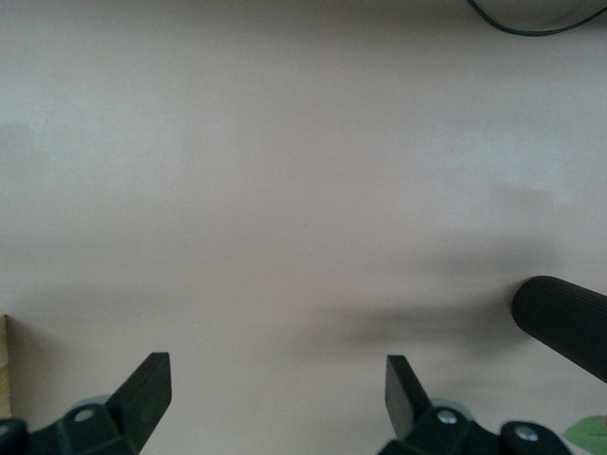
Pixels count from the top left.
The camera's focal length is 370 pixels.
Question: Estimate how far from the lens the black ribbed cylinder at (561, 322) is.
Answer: I'd say 46.0 cm.

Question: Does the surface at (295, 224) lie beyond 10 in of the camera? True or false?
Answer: True.

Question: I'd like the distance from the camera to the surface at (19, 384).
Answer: 54.2 cm from the camera.

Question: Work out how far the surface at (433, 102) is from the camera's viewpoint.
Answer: Roughly 52.5 cm.

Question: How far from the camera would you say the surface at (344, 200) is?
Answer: That's 53.6 cm.

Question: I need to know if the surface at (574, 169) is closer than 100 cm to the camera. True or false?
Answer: True.

